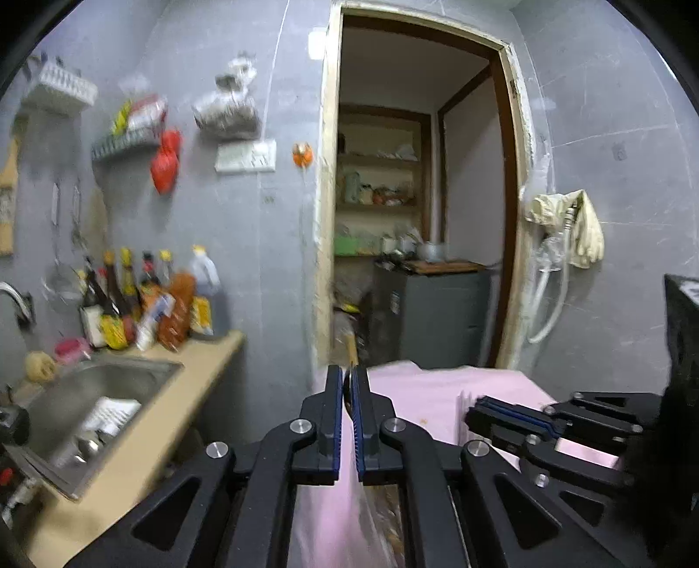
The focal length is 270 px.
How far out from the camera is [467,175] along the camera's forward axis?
1412 mm

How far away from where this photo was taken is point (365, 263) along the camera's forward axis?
2101mm

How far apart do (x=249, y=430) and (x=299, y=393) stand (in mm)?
250

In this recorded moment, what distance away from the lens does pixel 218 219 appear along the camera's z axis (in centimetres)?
67.0

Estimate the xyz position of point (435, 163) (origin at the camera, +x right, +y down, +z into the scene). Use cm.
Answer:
(69.1, -108.8, 178.6)

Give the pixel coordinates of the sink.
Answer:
(88,393)

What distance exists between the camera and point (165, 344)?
22.98 inches

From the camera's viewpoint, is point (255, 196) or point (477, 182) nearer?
point (255, 196)

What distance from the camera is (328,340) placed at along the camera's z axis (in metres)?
0.805

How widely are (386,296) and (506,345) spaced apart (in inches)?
26.08

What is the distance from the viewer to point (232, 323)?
0.744 metres

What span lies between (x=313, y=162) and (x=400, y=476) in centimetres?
75.3

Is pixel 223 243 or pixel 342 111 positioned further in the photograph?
pixel 342 111

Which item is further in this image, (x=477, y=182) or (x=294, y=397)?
(x=477, y=182)

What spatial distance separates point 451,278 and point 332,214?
0.699 m

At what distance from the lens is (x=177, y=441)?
1.026ft

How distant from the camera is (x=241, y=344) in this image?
762 millimetres

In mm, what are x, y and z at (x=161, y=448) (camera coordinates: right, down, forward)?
(-264, 207, 278)
